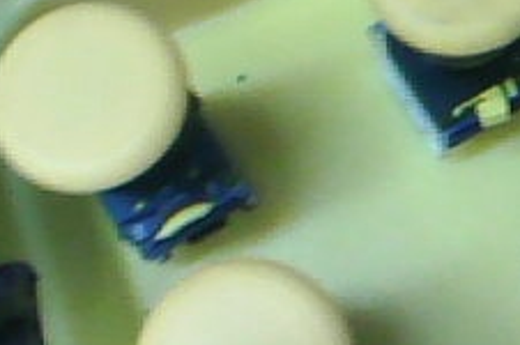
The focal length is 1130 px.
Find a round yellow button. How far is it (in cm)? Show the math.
Location: (86, 93)
Opposite edges: (15, 169), (157, 28)
Size in the image = sqrt((157 - 15)^2 + (169 - 28)^2) = 200 px
Real size ≈ 3.7 cm
Depth = focal length * real size / size in the image = 1130 * 3.7 / 200 = 20.9 cm
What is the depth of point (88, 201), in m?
0.280
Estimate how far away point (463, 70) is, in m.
0.251
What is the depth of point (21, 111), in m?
0.215
